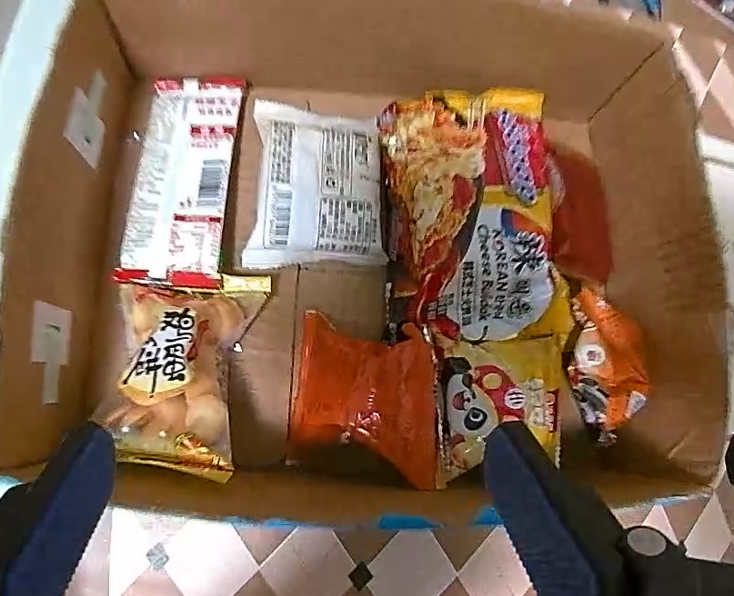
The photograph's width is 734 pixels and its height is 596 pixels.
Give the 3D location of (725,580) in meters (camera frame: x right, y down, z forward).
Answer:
(0.062, 0.047, 0.071)

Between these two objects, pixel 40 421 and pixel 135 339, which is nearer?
pixel 40 421

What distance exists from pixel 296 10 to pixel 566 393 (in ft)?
0.878

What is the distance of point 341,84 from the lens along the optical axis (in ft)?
1.072

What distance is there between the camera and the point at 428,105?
31.5 cm

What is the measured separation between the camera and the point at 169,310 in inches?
9.91

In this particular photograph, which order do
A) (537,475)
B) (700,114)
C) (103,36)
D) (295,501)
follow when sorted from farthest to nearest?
(700,114) → (103,36) → (295,501) → (537,475)

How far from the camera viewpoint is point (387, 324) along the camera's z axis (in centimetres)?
30.9

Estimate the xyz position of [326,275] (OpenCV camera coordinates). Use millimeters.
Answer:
(-23, -13, 318)

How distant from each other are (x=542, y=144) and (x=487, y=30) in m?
0.074

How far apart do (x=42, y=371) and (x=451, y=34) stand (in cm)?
27.3

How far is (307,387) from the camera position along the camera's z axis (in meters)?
0.283

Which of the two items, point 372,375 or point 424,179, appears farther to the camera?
point 424,179

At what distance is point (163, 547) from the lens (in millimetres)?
279

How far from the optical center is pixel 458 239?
0.951ft

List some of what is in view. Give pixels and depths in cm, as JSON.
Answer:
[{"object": "open cardboard box", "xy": [648, 167], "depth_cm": 29.6}, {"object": "yellow noodle pack", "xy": [476, 213], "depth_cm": 29.3}, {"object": "red-orange packet", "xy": [353, 399], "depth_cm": 25.8}]

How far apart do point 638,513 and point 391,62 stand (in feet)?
1.079

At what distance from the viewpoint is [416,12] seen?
10.38 inches
